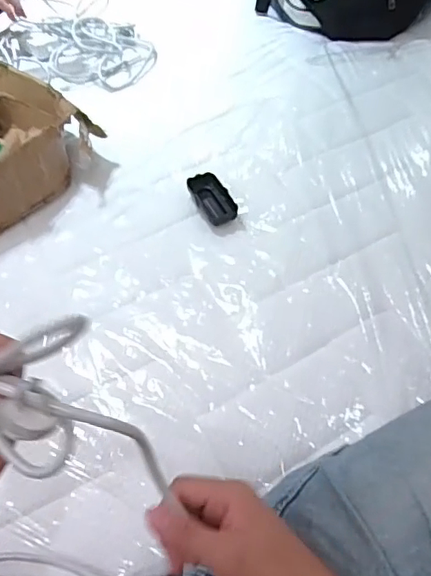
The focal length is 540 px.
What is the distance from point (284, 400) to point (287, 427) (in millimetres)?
33

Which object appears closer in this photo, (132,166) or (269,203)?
(269,203)

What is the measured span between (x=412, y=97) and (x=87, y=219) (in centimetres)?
65.1

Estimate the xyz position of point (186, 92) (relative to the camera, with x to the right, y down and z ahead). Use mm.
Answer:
(-59, -398, 1108)

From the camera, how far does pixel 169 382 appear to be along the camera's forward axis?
0.692m

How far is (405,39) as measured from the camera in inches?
47.57

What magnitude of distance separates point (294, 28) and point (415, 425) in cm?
109.6

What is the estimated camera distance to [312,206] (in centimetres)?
87.1

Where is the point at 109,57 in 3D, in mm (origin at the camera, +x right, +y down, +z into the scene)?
(-235, -508, 1195)

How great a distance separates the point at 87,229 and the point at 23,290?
0.478 feet

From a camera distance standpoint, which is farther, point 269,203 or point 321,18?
point 321,18

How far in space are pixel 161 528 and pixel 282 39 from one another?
1.153m

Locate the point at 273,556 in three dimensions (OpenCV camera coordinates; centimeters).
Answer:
(4.0, 18.4, 36.6)

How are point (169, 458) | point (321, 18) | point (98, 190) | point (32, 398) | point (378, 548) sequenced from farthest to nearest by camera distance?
point (321, 18), point (98, 190), point (169, 458), point (378, 548), point (32, 398)

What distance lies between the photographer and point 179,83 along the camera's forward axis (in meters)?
1.132

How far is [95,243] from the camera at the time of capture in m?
0.854

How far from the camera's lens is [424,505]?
401 mm

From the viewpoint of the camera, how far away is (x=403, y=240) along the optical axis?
816 millimetres

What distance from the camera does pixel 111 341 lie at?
28.79 inches

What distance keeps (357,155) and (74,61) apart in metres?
0.657

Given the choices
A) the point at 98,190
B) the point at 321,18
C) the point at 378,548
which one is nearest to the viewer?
the point at 378,548

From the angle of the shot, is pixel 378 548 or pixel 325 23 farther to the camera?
pixel 325 23

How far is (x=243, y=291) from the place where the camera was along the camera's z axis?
2.535 feet
